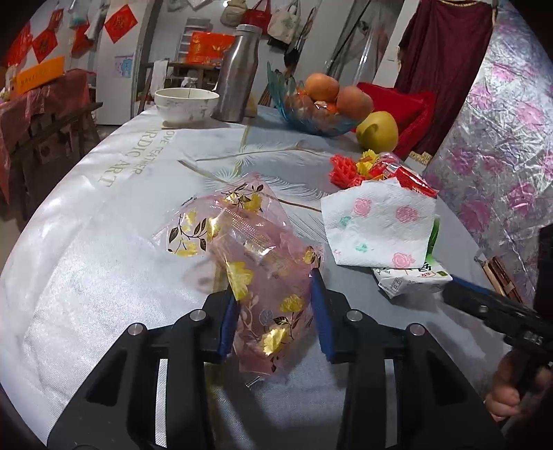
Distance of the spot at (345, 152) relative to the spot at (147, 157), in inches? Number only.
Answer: 15.6
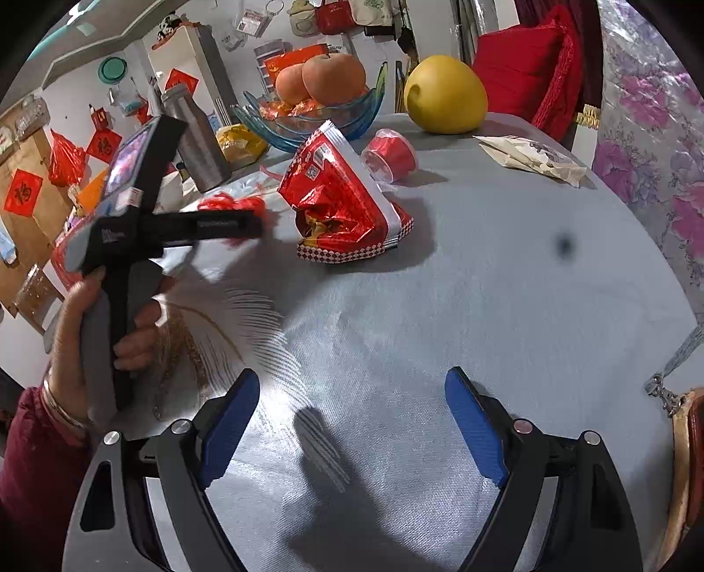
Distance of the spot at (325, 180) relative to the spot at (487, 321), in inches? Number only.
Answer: 5.5
